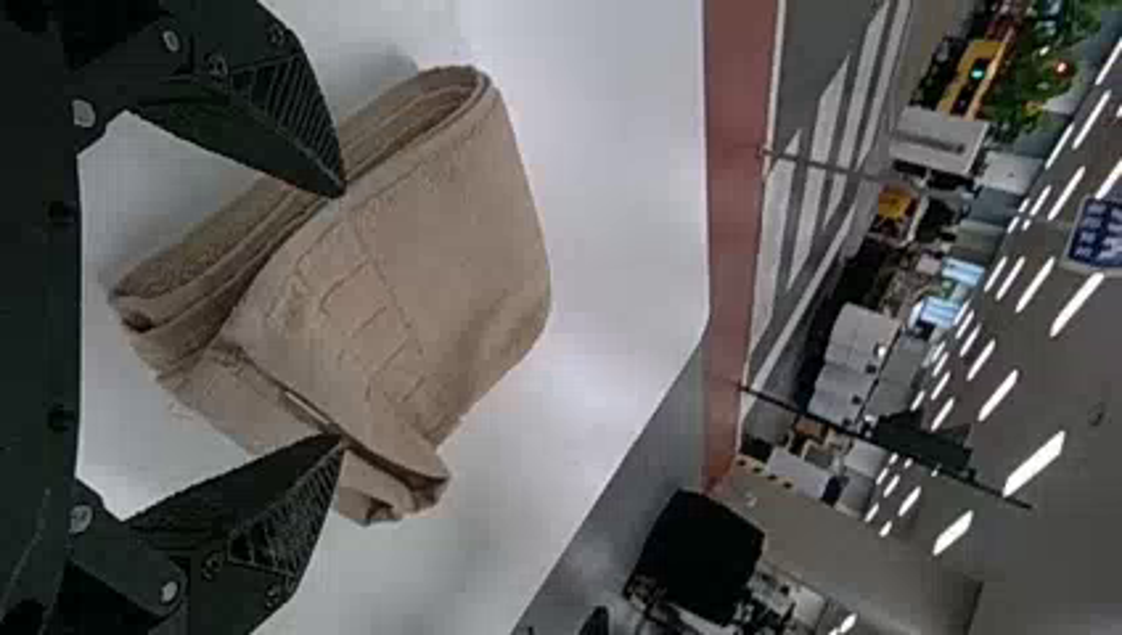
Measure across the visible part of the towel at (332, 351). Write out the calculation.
True size ≈ 20.4 cm
Opposite edges: (220, 430), (533, 212)
Size in pixels = √((533 − 220)² + (430 − 212)²) = 381 px
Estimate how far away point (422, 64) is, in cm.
28.8
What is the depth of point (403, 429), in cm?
32.2
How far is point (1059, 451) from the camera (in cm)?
417.7
